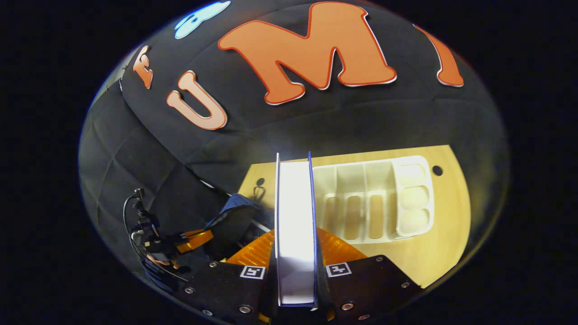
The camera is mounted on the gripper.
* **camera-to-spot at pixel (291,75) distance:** 30.4 centimeters
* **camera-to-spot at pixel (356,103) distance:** 34.4 centimeters
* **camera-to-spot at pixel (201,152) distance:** 71.9 centimeters
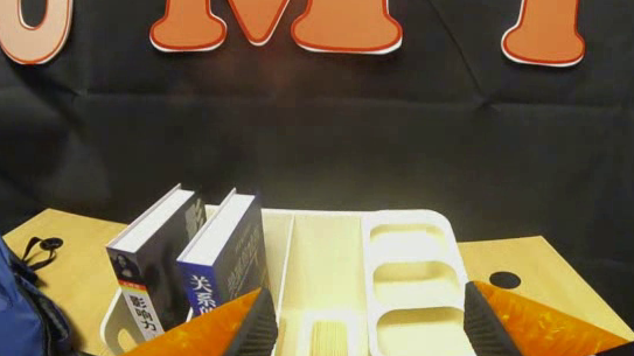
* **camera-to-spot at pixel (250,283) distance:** 37.9 centimeters
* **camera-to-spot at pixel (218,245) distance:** 30.2 centimeters
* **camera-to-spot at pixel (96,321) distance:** 44.3 centimeters
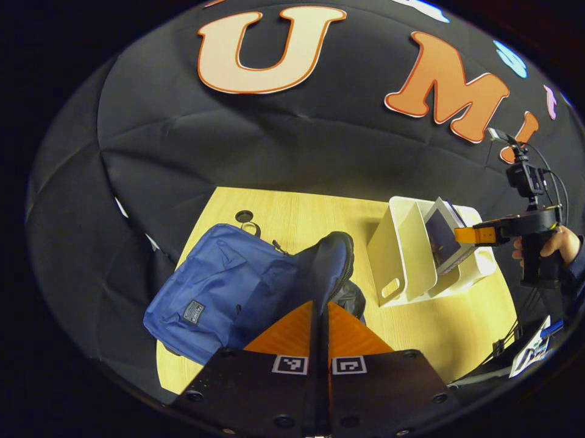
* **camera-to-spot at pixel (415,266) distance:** 40.5 centimeters
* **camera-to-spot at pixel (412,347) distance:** 31.0 centimeters
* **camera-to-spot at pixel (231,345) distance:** 24.2 centimeters
